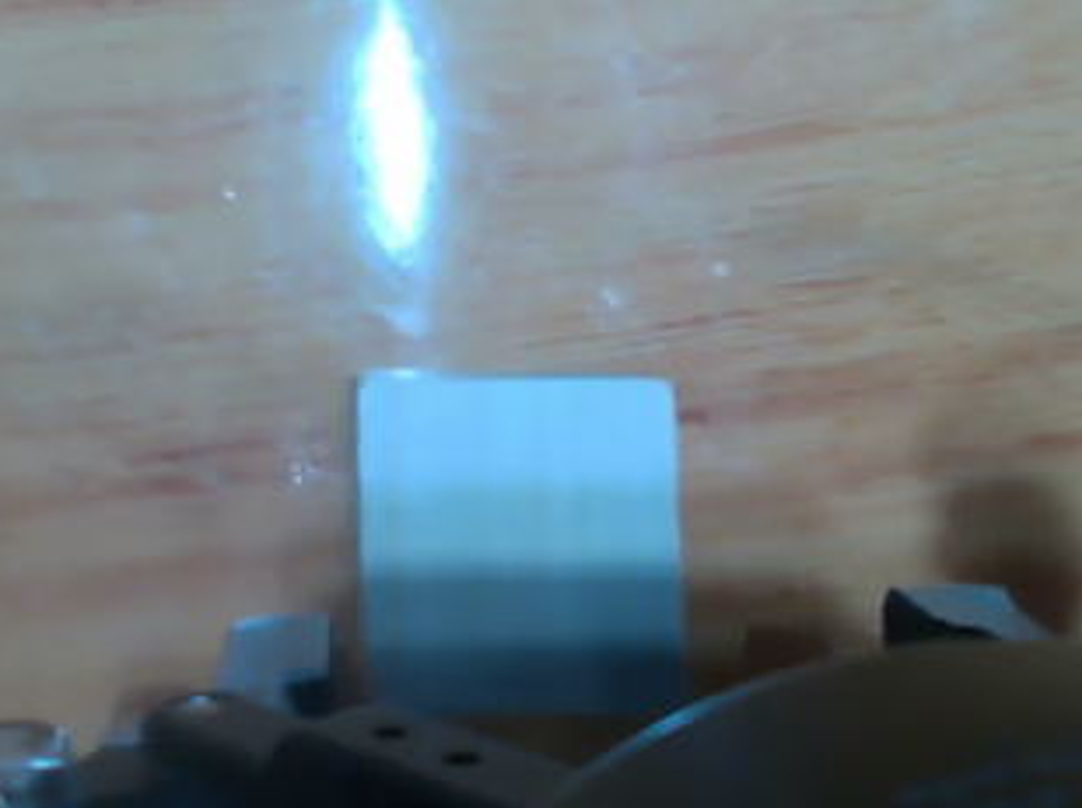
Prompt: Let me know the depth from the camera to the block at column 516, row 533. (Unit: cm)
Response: Roughly 28.8 centimetres

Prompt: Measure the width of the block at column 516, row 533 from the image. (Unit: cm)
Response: Roughly 5.8 centimetres

